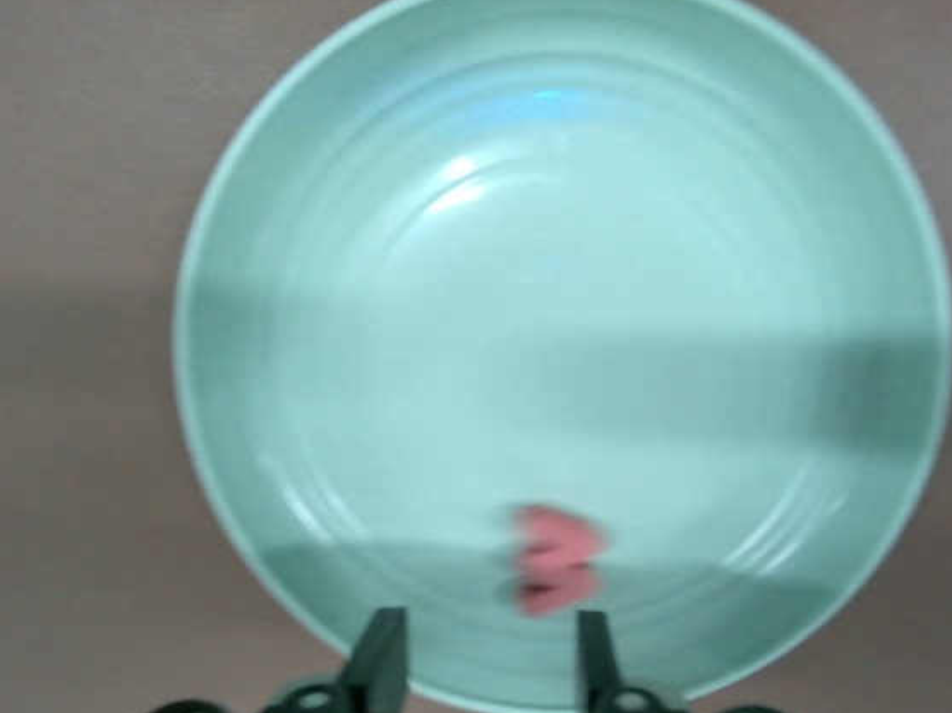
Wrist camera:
<question>What's the end-effector-frame vertical offset between the gripper's line and the green plate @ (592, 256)?</question>
<answer>Up: 9.9 centimetres</answer>
<question>What's the sideways correction so the jaws line up with the green plate?</question>
<answer>Right: 2.6 centimetres</answer>
<question>Along the line the hand is pointing, how far ahead of the fingertips does the green plate lie?</question>
<answer>~2.8 centimetres</answer>
